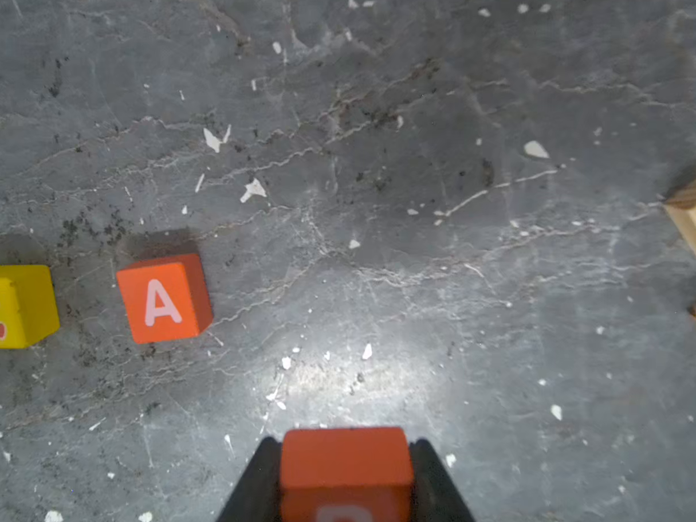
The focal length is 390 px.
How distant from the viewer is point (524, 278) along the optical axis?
0.512 ft

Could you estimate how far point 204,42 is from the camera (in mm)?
144

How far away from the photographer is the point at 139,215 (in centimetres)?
16.5

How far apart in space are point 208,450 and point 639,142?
0.222 meters

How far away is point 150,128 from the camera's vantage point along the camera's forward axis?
0.506 feet

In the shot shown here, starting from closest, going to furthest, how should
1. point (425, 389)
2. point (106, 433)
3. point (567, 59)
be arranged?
point (567, 59), point (425, 389), point (106, 433)

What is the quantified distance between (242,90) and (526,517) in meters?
0.216

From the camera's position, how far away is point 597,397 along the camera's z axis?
16.6cm

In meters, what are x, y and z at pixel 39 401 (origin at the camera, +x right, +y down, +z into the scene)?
(-0.151, 0.063, 0.194)

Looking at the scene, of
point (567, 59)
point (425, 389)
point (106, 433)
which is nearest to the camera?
point (567, 59)

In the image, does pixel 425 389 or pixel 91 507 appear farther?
pixel 91 507

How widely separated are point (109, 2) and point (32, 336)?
0.132m

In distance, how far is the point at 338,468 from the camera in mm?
84

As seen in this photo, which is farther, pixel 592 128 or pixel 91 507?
pixel 91 507

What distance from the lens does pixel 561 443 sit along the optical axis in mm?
173

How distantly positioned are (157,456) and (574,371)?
197 mm

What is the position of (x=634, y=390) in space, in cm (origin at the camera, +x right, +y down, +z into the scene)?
(12.1, 5.0, 16.4)

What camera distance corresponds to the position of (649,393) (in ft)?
0.537

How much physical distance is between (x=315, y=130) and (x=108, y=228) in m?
0.099

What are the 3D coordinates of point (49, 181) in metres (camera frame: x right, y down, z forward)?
(-0.127, -0.032, 0.164)

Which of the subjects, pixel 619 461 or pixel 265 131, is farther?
pixel 619 461

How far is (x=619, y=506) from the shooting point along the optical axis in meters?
0.179

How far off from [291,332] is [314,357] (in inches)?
0.59
